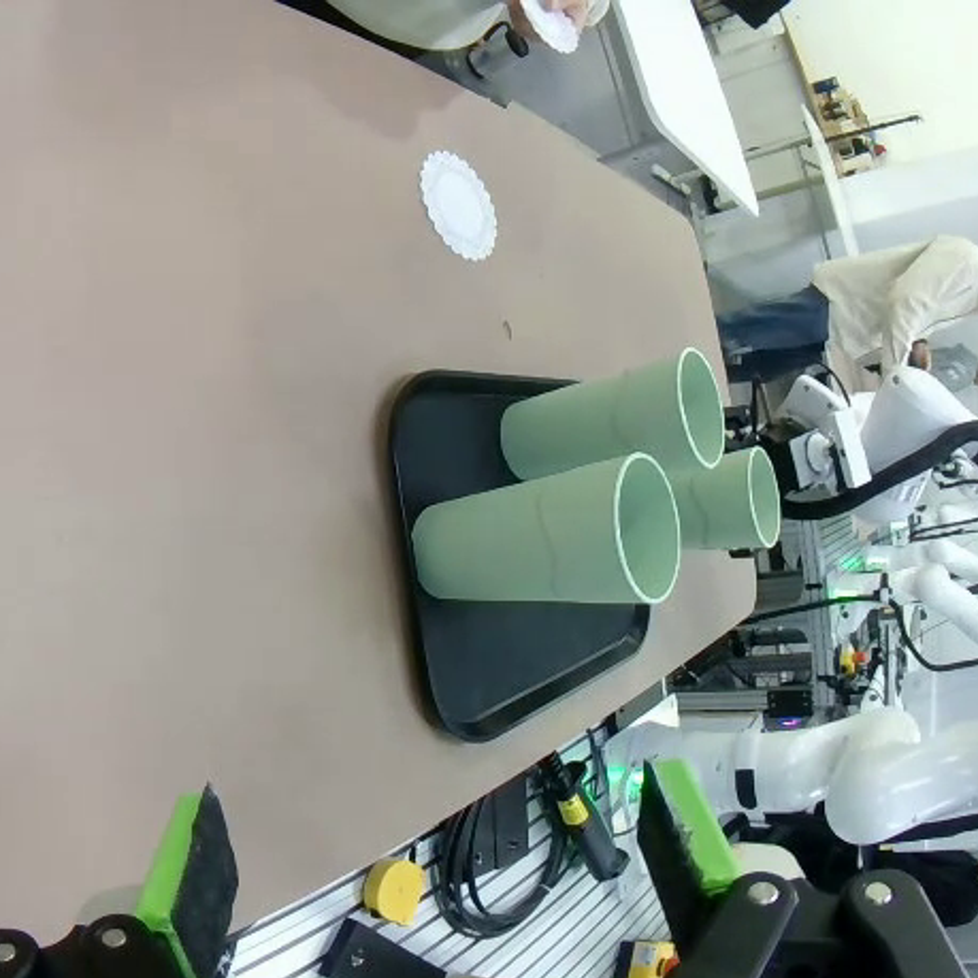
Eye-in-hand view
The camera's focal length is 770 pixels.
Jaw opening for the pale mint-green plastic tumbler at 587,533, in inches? 2.8 inches.
